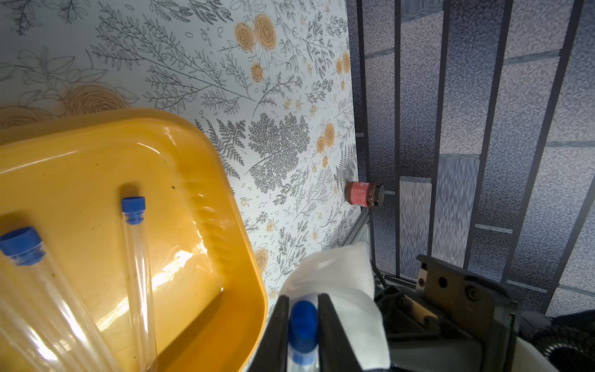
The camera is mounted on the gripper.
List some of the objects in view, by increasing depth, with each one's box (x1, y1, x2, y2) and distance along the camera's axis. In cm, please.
- yellow plastic tray: [0, 109, 267, 372]; 14.8 cm
- small red jar: [345, 182, 385, 207]; 49.9 cm

